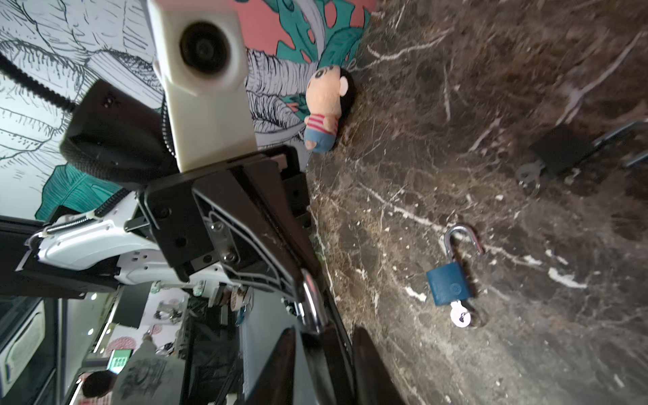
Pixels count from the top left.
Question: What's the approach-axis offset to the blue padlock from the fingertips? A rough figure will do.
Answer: The blue padlock is 118 mm ahead.

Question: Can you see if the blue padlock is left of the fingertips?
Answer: No

